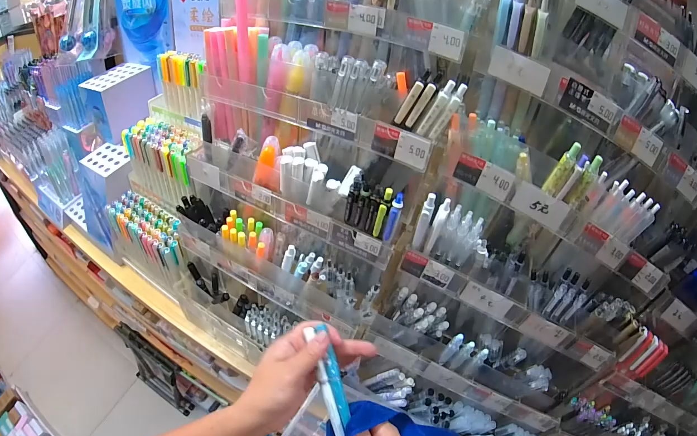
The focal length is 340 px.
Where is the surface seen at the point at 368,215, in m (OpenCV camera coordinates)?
(0.019, -0.003, 0.332)

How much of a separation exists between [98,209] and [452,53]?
659 millimetres

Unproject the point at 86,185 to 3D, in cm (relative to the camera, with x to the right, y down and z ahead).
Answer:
(-52.1, -7.6, 54.1)

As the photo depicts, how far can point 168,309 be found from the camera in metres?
0.567

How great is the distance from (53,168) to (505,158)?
0.927 m

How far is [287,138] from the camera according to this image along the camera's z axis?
1.245 feet

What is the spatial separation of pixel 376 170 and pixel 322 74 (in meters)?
0.112

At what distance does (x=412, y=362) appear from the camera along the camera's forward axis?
14.33 inches

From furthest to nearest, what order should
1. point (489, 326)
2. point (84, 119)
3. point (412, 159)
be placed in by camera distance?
point (84, 119)
point (489, 326)
point (412, 159)

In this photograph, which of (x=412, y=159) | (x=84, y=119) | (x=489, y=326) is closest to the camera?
(x=412, y=159)

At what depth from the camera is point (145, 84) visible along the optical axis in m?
0.606

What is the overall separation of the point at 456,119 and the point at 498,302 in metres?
0.183

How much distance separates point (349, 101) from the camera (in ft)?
1.022

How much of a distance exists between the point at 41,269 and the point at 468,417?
8.275 ft

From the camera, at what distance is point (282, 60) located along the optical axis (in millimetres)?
322

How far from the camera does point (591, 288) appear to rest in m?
0.300

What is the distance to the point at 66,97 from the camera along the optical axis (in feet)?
1.872

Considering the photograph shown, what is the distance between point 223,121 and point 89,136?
0.480 meters

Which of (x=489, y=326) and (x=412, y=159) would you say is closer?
(x=412, y=159)

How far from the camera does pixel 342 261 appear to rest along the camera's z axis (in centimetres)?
39.0

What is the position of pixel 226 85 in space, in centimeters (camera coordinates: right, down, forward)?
(-13.8, -15.9, 36.5)

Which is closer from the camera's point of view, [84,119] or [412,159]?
[412,159]
